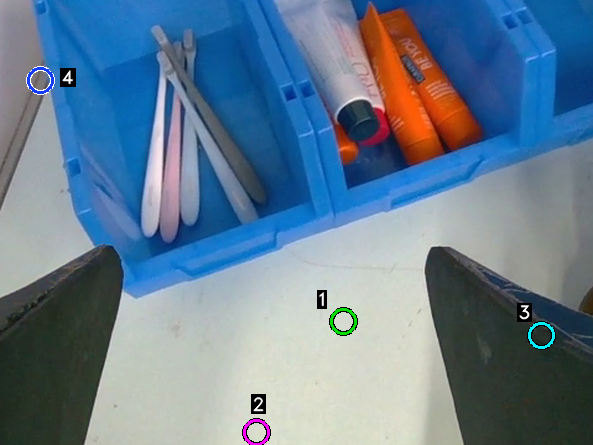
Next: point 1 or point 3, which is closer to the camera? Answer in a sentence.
Between point 1 and point 3, the one more in the foreground is point 3.

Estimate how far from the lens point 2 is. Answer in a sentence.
From the look of it, point 2 is 14.8in from the camera.

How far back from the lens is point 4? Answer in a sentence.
The camera's distance to point 4 comes out to 20.4in.

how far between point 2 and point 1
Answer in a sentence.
Going straight from point 2 to point 1 covers 3.9in.

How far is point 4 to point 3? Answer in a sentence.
Point 3 lies at a distance from point 4 of about 21.5in.

